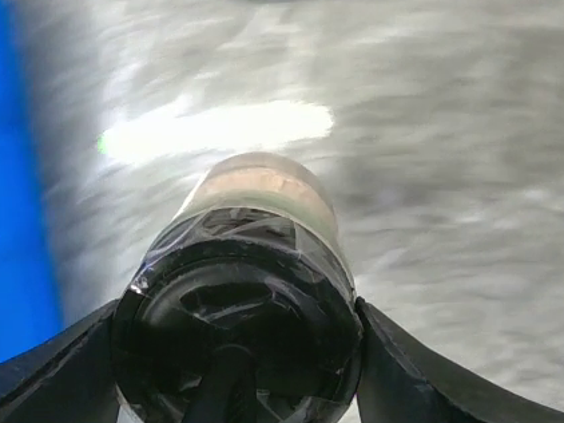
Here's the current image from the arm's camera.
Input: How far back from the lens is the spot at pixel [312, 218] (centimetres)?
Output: 15.0 centimetres.
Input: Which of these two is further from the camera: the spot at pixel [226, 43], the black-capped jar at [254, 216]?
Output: The spot at pixel [226, 43].
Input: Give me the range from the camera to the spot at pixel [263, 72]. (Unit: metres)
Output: 0.298 metres.
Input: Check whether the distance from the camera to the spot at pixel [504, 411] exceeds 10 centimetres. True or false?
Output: False.
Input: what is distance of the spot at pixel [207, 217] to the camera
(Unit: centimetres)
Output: 13.3 centimetres.
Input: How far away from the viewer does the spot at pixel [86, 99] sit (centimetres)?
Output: 33.1 centimetres.
